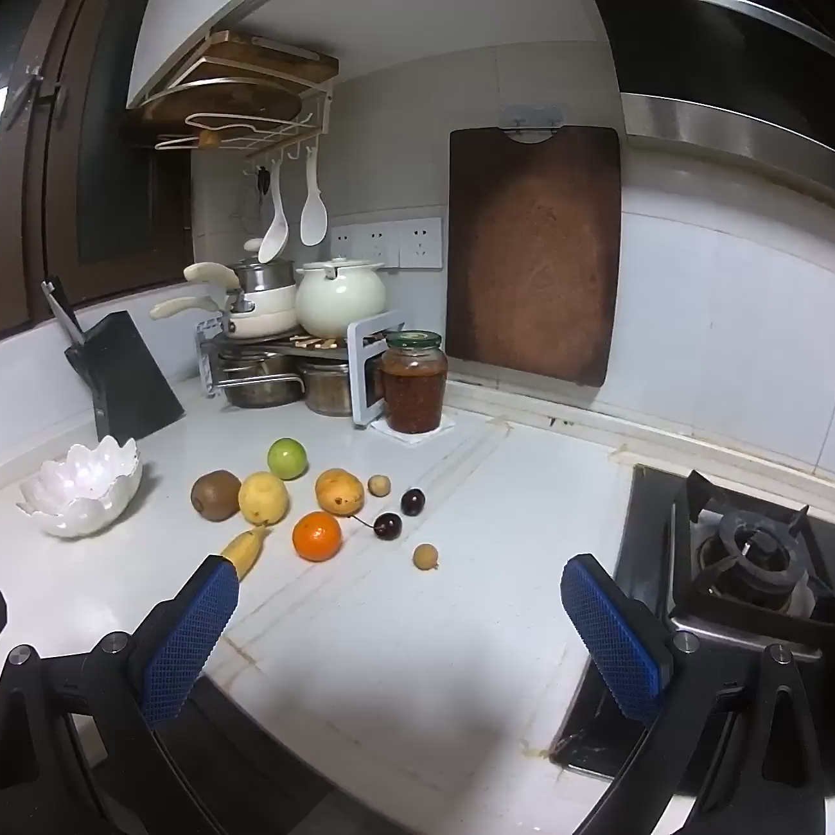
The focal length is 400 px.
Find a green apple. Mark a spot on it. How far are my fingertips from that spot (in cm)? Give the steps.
Where the fingertips would meet: at (401, 551), depth ≈ 12.9 cm
Green apple: at (287, 456), depth ≈ 47.8 cm
Forward = object depth − fingertip depth = 47.8 − 12.9 = 34.9 cm
Right of the fingertips ≈ -13.8 cm
Down from the fingertips ≈ -1.9 cm
Distance = √(forward² + right² + down²) = √(34.9² + (-13.8)² + (-1.9)²) = 37.6 cm
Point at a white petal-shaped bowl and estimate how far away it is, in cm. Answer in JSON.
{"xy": [65, 511], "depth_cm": 32.5}
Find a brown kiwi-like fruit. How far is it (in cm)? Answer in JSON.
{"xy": [216, 491], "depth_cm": 40.4}
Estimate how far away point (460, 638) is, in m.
0.282
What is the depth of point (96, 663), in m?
0.052
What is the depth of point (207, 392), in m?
0.765
